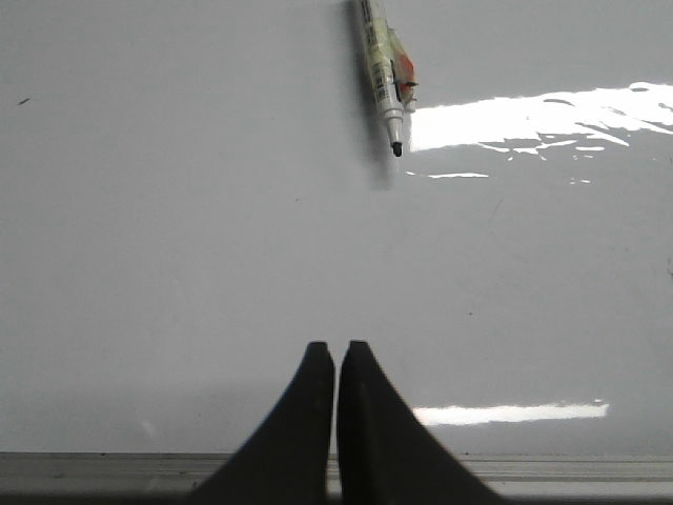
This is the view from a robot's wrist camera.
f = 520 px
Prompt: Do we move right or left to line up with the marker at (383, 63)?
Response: The answer is right.

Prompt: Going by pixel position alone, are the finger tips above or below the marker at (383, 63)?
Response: The finger tips appear below the marker at (383, 63) in the frame.

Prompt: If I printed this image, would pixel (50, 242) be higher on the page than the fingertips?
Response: Yes.

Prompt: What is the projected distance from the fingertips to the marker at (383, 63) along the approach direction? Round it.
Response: 21 centimeters forward.

